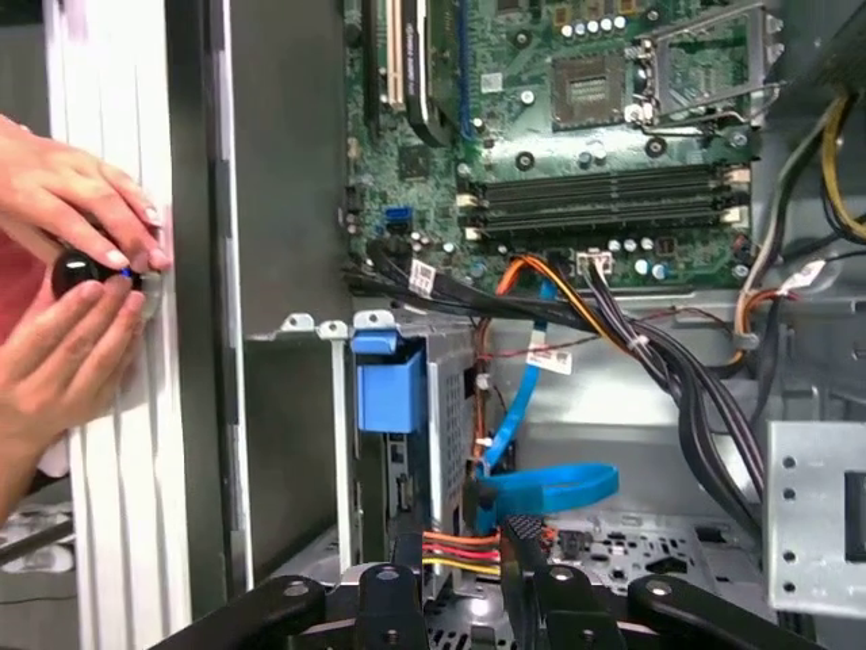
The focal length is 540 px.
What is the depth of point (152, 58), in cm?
43.6
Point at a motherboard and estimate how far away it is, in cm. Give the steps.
Pixel: (578, 134)
Endpoints: (348, 146), (758, 146)
Size in pixels = 758 − 348 = 410 px
Real size ≈ 24.9 cm
Distance from the camera = focal length × real size ÷ size in pixels = 540 × 24.9 ÷ 410 = 32.8 cm
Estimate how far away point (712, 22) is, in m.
0.287
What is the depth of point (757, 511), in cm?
20.2
